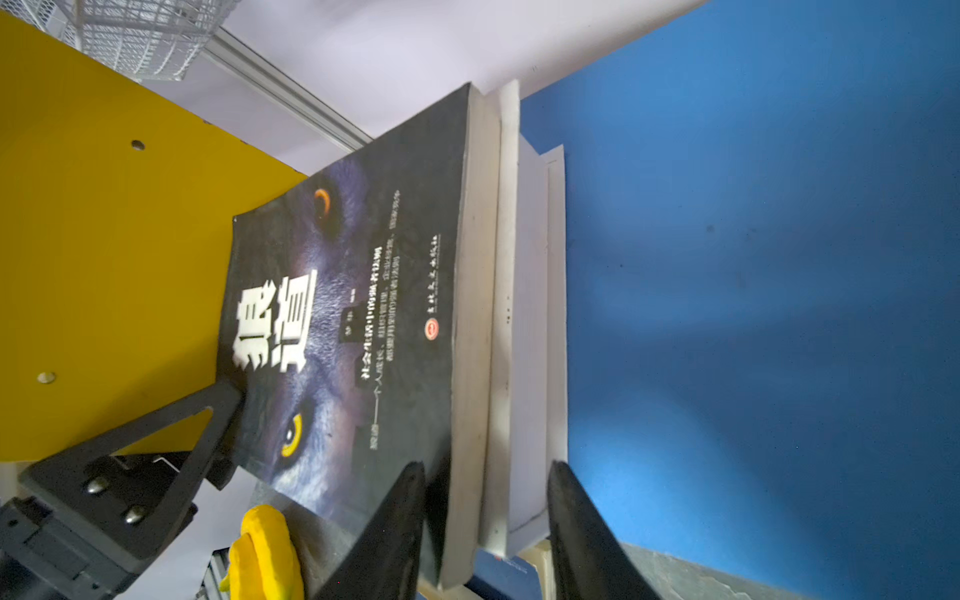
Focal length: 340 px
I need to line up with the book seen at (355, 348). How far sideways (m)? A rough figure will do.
Best guess: 0.05 m to the left.
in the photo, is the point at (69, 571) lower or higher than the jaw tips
The point at (69, 571) is lower in the photo.
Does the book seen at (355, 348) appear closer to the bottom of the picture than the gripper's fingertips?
No.
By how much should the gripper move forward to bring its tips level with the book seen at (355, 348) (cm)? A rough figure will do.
5 cm ahead.
